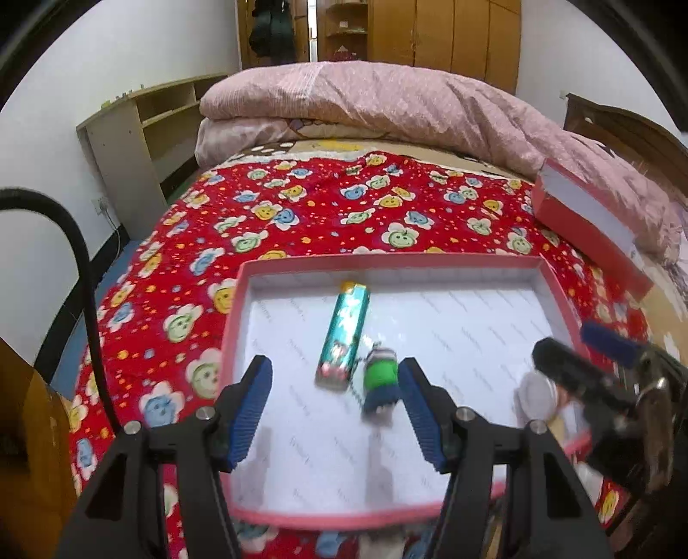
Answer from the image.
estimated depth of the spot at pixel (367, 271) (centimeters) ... 20.4
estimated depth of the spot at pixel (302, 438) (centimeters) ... 14.8
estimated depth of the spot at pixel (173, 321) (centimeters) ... 19.6
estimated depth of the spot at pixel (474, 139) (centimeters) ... 50.6
